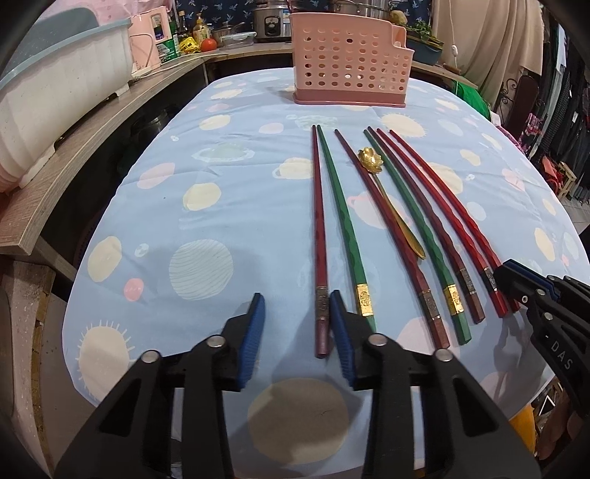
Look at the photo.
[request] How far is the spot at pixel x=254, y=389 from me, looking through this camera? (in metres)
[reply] 0.099 m
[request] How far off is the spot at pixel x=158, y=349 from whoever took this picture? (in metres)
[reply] 0.109 m
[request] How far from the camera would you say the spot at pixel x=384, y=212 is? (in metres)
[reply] 0.164 m
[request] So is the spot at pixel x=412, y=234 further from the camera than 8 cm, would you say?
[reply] yes
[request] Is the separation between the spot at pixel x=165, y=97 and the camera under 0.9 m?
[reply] yes
